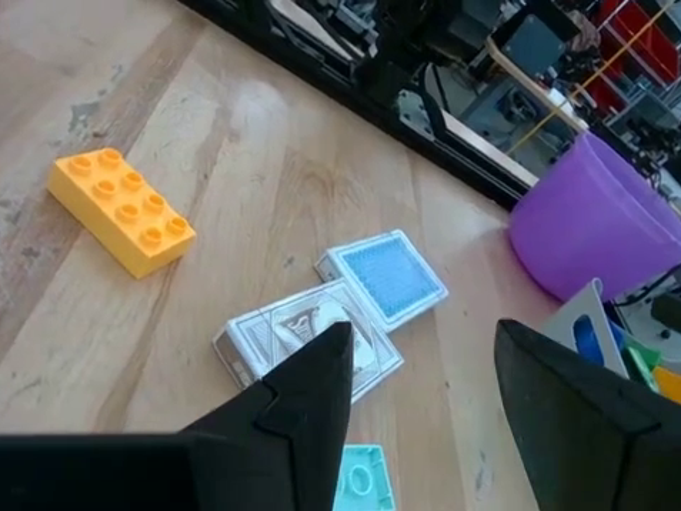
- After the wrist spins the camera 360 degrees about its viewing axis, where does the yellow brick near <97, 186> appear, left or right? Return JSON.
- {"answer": "left"}
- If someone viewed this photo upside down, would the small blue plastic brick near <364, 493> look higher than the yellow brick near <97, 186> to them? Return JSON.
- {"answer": "yes"}
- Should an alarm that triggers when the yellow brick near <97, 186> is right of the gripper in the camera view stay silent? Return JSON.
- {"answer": "yes"}
